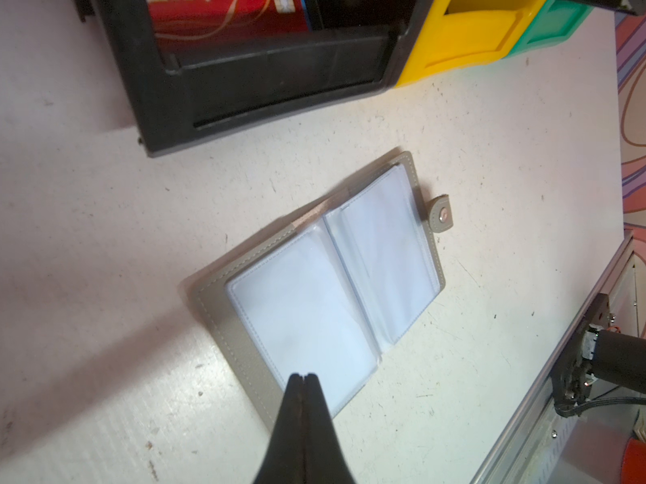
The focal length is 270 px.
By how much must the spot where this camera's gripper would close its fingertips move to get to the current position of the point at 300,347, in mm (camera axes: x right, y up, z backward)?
(-4, -3, -47)

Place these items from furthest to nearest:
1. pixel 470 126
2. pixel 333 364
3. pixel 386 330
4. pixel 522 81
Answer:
pixel 522 81 > pixel 470 126 > pixel 386 330 > pixel 333 364

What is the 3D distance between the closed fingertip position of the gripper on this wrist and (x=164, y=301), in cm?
6.6

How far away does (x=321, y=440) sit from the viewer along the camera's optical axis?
0.067 m

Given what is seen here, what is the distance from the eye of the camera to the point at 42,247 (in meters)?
0.086

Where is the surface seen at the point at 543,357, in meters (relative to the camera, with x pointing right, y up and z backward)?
(0.262, -0.130, -0.351)

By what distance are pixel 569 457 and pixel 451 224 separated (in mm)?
443

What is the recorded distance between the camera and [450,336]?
0.235m

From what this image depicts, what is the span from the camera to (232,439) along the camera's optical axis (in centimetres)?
13.1

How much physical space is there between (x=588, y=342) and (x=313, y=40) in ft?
1.646

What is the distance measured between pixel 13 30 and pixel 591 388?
61.7 cm

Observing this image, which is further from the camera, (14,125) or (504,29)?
(504,29)

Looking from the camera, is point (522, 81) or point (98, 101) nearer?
point (98, 101)

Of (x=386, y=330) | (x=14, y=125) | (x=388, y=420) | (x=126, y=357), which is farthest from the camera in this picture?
(x=388, y=420)

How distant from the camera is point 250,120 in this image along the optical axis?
0.097 metres

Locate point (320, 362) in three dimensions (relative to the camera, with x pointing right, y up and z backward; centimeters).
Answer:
(-0.2, -6.1, -14.9)

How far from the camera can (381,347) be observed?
17.4cm

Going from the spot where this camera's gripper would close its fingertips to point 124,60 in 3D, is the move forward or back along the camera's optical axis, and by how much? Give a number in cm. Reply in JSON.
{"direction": "back", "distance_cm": 3.5}

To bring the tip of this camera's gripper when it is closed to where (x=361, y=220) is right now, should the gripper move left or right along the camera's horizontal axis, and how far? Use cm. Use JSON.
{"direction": "right", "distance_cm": 2.9}

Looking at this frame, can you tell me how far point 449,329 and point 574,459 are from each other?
387 mm

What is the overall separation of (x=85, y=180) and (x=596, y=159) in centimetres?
59.6

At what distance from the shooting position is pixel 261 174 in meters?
0.131

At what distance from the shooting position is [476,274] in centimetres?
25.3

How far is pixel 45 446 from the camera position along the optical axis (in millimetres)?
90

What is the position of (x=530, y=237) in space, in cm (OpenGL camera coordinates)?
(22.2, 0.5, -31.3)

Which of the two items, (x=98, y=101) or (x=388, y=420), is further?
(x=388, y=420)

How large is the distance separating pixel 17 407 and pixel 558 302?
490mm
